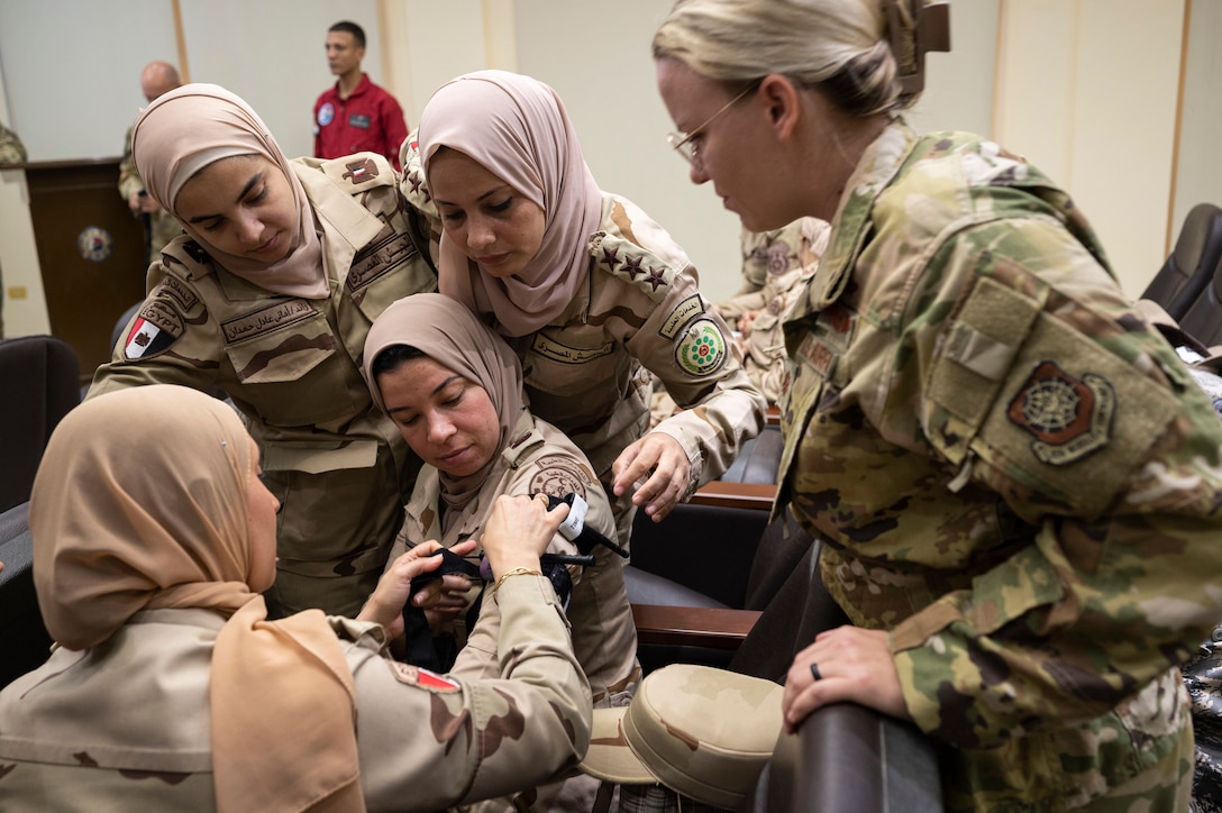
> From where this photo was taken, how far away is the uniform collar at x=856, y=215? [metres] Digits only.
1.41
> Report the depth difference of the cream hijab at x=536, y=171 with respect to the eyeglasses at x=685, y=138. [metres] Digits only.
0.46
> What's the camera's distance to the point at x=981, y=508? [metres] Digits only.
1.37
